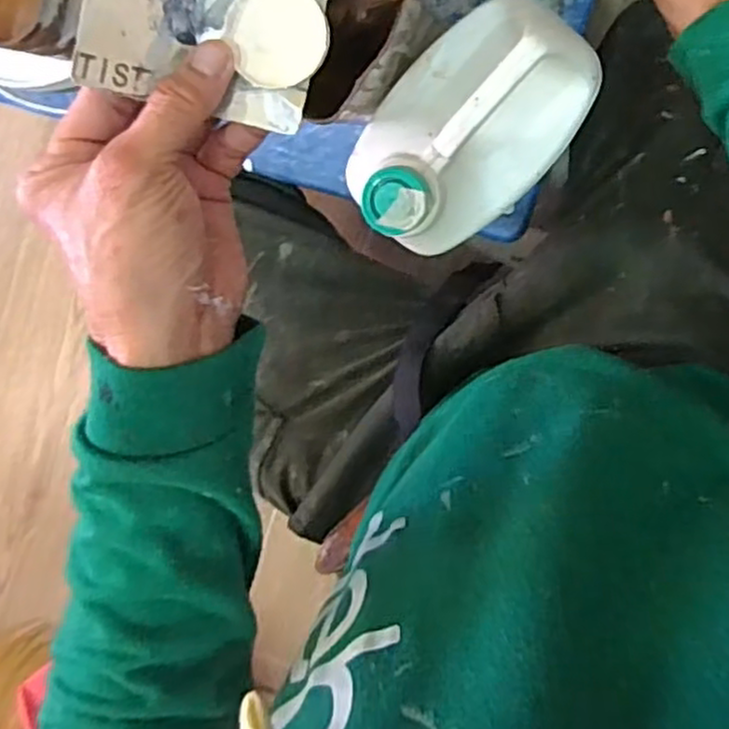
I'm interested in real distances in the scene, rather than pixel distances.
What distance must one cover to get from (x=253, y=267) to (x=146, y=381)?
331 mm

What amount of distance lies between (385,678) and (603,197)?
0.375m

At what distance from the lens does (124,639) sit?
32.8 cm

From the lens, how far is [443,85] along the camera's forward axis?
415 millimetres

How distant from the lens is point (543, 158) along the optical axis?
1.383 ft

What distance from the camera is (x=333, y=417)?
0.567m

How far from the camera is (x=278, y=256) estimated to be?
1.990ft

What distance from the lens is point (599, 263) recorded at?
513 millimetres

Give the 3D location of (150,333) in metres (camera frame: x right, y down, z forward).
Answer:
(-0.075, -0.016, 0.273)

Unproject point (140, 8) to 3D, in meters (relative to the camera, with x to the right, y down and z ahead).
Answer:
(-0.084, -0.135, 0.256)

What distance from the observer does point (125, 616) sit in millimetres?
324

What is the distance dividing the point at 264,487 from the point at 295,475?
28mm

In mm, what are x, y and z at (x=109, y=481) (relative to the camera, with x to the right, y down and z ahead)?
(-92, 37, 298)

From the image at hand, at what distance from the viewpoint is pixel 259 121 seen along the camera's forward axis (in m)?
0.281

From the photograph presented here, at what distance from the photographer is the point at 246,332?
1.029 ft
